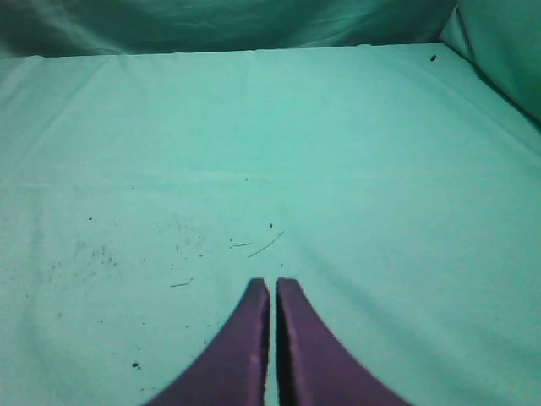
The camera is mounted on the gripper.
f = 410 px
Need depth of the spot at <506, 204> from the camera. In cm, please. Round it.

34 cm

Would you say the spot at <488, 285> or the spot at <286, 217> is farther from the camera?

the spot at <286, 217>

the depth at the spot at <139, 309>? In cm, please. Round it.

28 cm

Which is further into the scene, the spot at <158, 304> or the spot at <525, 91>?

the spot at <525, 91>

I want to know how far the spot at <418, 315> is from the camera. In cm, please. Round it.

26 cm

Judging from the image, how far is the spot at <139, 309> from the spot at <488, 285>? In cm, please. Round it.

23 cm

